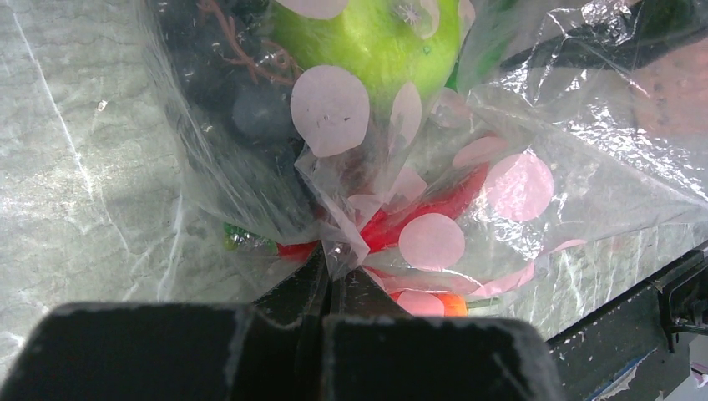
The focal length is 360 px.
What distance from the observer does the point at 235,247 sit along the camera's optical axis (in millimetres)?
167

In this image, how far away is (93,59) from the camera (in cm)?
14.0

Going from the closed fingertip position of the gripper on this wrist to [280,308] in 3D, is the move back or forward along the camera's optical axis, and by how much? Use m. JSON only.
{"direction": "back", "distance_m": 0.073}

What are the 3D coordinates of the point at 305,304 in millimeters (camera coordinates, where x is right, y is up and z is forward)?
(-11, -22, 80)

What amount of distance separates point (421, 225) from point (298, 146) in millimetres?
51

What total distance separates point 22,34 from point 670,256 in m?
0.54

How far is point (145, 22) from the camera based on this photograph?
0.474 ft

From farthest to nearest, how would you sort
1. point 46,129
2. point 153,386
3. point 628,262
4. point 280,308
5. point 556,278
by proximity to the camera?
1. point 628,262
2. point 556,278
3. point 46,129
4. point 280,308
5. point 153,386

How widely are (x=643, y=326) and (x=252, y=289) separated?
39.0 cm

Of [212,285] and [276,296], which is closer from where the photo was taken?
[276,296]

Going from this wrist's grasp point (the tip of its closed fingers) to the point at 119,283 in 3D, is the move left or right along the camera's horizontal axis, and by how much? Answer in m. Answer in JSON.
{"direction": "left", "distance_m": 0.089}

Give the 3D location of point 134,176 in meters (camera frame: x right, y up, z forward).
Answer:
(-0.090, 0.011, 0.147)

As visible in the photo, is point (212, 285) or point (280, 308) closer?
point (280, 308)

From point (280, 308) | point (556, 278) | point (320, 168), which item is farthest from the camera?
point (556, 278)

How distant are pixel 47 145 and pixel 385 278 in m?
0.14

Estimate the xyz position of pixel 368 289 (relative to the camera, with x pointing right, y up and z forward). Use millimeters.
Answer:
(4, -22, 90)

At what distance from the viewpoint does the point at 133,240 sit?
14.7 centimetres

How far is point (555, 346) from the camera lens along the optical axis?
0.941ft

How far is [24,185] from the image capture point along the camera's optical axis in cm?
13.1

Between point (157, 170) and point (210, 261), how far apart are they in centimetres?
4.5

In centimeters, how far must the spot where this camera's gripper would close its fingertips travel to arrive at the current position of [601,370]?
31.3

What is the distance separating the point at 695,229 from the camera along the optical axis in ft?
1.36

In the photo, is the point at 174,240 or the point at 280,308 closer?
the point at 280,308

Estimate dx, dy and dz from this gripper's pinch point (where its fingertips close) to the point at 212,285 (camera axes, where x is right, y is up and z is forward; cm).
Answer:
(-5.7, -2.0, 1.3)

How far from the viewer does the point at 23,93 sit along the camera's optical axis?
13.0cm

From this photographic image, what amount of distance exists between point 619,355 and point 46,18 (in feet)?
1.52

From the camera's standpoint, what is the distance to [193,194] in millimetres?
157
